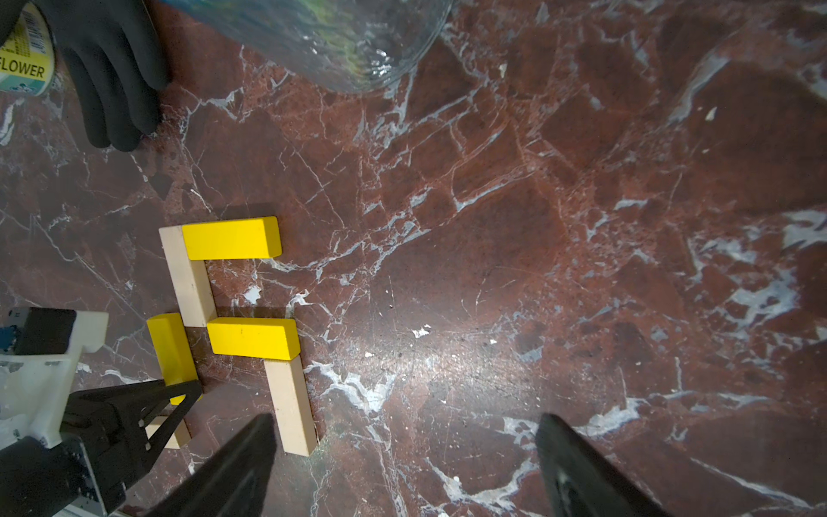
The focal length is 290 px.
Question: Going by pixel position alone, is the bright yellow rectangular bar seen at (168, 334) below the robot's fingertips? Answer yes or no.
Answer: no

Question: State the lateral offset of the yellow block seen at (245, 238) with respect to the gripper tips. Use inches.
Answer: 5.1 inches left

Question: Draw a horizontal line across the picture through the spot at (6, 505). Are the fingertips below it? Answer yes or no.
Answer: no

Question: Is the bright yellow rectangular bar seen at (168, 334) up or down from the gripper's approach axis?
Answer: down

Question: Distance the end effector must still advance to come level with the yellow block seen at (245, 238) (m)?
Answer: 0.152 metres

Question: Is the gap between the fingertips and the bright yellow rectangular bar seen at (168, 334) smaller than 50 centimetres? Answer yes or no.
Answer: yes

